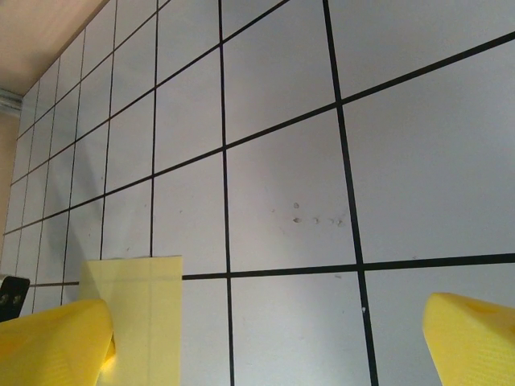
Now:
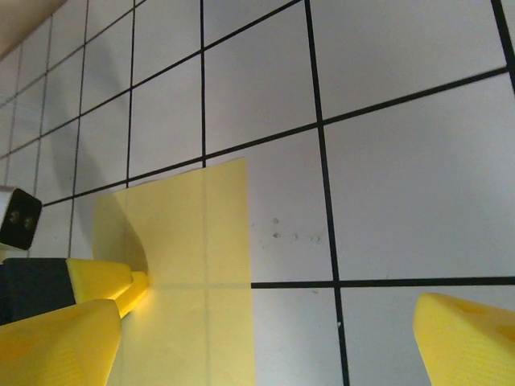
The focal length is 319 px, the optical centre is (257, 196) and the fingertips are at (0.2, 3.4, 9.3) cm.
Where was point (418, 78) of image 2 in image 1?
[444, 45]
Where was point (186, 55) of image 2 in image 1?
[205, 50]
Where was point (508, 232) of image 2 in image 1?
out of view
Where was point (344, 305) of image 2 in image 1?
[369, 289]
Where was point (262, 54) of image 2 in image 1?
[280, 40]
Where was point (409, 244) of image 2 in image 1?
[438, 222]
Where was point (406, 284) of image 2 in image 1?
[435, 264]
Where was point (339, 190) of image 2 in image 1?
[360, 171]
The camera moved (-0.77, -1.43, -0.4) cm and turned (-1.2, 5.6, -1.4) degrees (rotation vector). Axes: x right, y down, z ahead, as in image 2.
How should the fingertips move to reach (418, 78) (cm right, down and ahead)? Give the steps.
Match in image 1: (444, 45)
Lens distortion: small
Without the rotation = (444, 45) rotated by (1.2, -5.6, 1.4) degrees = (409, 49)
Shift in y = 49 - 78 = -29 px
Pixels from centre = 49 - 196 = -147 px
Depth = (focal length × move down - pixels from centre × move ahead) / shift = (319 × (-1.43) - (-147) × (-0.4)) / (-29) = (-456.17 - 58.8) / (-29) = -514.97 / (-29) = 17.8 cm
Right of the camera ≈ 9.1 cm
Down from the camera ≈ -6.7 cm
Offset = (right, down, depth) - fingertips = (9.1, -6.7, 17.8) - (0.2, 3.4, 9.3) = (8.9, -10.1, 8.5) cm
Between the fingers? no
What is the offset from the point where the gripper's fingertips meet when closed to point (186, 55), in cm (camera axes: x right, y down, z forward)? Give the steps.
Match in image 1: (205, 50)
Lens distortion: small
Without the rotation = (205, 50) rotated by (1.2, -5.6, 1.4) degrees = (175, 37)
Shift in y = 37 - 55 = -18 px
Pixels from centre = 37 - 196 = -159 px
Depth = (focal length × move down - pixels from centre × move ahead) / shift = (319 × (-1.43) - (-159) × (-0.4)) / (-18) = (-456.17 - 63.6) / (-18) = -519.77 / (-18) = 28.9 cm
Right of the camera = (x - centre x) × depth / focal length = (186 - 257) × 28.9 / 319 = -6.4 cm
Down from the camera = (y - centre y) × depth / focal length = (55 - 196) × 28.9 / 319 = -12.8 cm
Offset = (right, down, depth) - fingertips = (-6.4, -12.8, 28.9) - (0.2, 3.4, 9.3) = (-6.6, -16.2, 19.6) cm
Between the fingers? no
